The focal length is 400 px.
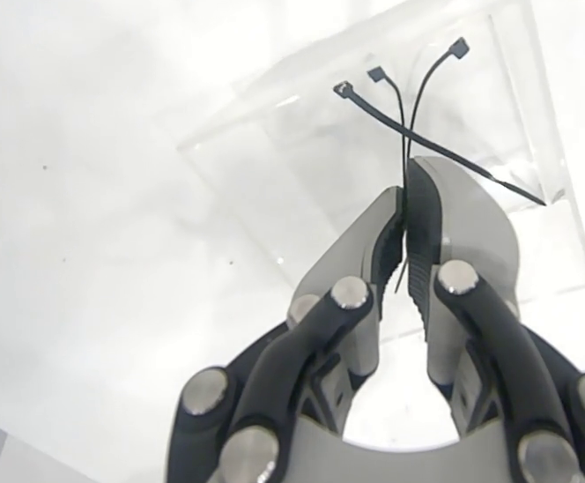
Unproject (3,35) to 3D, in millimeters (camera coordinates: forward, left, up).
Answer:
(148, 89, 68)

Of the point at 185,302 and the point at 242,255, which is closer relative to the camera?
the point at 242,255

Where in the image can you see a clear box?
(527, 100)

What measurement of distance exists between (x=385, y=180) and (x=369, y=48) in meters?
0.050

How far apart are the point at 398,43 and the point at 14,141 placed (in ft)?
0.478

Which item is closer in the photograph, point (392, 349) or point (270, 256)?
point (270, 256)

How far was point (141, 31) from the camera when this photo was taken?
135 mm

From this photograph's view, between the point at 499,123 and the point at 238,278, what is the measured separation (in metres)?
0.135

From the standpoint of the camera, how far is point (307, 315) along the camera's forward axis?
0.087m

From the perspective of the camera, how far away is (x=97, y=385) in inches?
11.02

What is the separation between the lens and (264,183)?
162 millimetres

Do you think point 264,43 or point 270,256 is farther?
point 270,256

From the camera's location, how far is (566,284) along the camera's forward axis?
6.28 inches

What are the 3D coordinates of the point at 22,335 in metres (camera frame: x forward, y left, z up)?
(0.258, 0.130, -0.044)

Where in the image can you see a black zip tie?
[410,135]

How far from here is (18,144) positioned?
0.577 feet

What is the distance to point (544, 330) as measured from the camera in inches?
7.13

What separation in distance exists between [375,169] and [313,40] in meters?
0.051

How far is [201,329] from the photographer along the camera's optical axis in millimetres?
229
